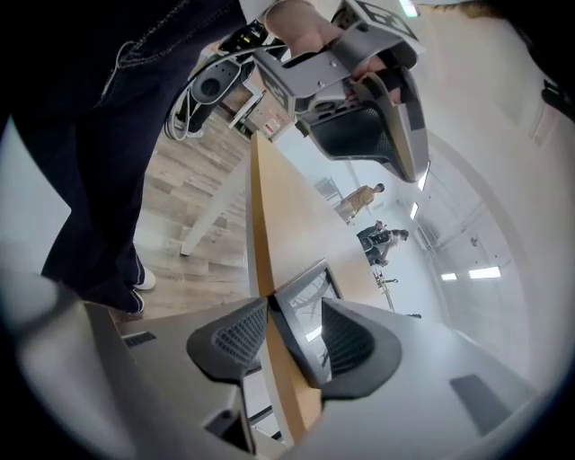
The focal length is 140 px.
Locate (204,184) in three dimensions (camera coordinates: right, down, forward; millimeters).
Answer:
(-681, -366, 943)

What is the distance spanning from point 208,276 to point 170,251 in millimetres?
246

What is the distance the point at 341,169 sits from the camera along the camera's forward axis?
12.075 feet

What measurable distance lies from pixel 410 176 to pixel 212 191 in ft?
3.856

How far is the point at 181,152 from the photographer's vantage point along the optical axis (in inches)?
33.54

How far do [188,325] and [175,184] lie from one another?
1046 mm

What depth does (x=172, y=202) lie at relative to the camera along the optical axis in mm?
667

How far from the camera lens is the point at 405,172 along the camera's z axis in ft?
0.354

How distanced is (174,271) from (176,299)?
0.444ft

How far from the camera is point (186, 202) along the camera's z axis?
756 millimetres

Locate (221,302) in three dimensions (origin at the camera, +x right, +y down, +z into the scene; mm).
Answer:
(-379, 395, 651)

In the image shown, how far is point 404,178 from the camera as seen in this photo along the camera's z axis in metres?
0.114

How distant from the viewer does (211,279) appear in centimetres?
67.0

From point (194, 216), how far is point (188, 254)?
0.276m

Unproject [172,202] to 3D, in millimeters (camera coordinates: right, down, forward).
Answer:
(-720, -173, 673)

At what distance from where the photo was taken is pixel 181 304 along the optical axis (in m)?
0.485

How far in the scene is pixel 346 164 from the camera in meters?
3.561
